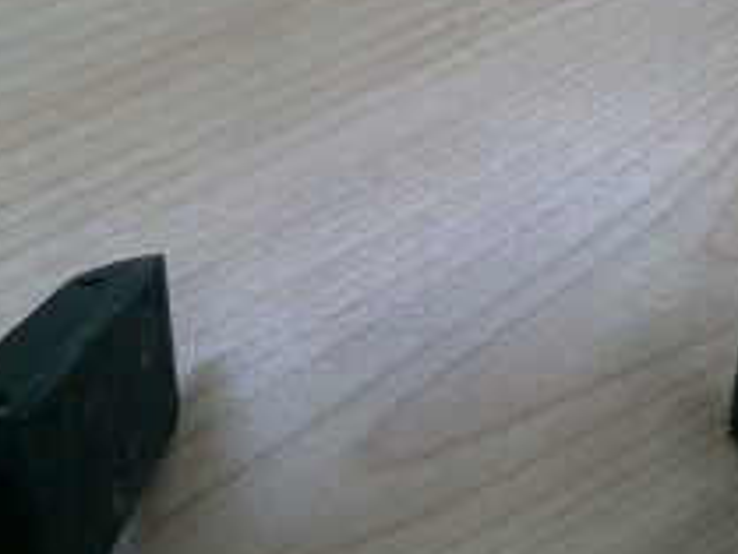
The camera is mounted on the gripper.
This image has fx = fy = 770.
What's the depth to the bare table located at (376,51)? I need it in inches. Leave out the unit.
5.3
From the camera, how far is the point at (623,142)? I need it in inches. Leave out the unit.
4.9
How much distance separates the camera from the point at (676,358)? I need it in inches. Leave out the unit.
4.2
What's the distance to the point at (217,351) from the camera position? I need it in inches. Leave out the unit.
4.3
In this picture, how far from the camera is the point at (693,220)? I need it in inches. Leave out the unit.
4.6
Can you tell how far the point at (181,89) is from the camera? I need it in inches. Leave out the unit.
5.2
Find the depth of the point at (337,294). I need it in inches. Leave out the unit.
4.4
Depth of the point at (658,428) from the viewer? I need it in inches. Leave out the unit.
4.0
